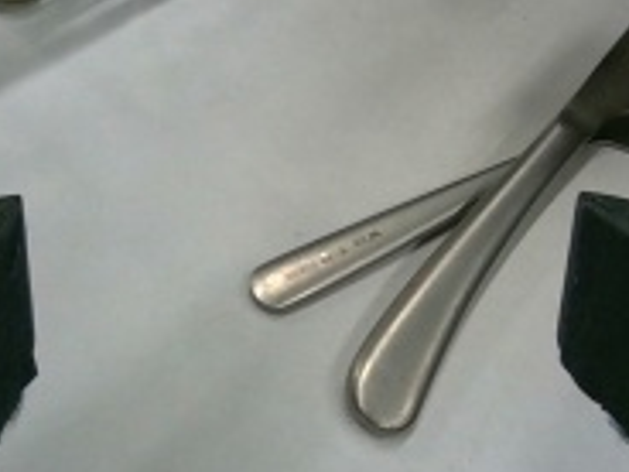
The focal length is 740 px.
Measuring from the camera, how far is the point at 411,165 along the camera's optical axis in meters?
0.220

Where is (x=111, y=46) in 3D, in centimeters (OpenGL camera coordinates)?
(-6.1, 5.7, -21.5)

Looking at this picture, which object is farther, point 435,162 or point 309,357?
point 435,162

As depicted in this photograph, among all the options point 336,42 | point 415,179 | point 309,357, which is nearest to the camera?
point 309,357

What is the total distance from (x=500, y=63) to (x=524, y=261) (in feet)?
0.259

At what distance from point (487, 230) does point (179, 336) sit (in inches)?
3.56

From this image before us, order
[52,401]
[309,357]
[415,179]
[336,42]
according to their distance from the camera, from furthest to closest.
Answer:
[336,42] > [415,179] > [309,357] > [52,401]

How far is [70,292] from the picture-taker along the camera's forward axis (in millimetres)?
171

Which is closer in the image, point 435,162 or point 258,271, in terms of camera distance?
point 258,271

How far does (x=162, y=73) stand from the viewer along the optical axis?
0.704ft

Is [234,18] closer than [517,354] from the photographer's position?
No

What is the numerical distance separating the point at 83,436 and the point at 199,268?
0.049 m

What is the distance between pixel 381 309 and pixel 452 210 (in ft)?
0.131

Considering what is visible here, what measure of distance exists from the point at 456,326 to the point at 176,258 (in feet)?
0.237

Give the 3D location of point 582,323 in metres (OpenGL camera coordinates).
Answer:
(0.034, -0.011, -0.100)

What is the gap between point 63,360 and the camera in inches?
6.40

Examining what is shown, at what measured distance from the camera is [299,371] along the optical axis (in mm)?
177

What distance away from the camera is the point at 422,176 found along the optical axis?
0.219 metres

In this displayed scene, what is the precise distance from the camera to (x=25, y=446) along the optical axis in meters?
0.151

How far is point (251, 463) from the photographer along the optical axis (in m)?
0.163

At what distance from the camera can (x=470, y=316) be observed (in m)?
0.197

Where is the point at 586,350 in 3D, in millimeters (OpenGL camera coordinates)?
(34, -14, -100)
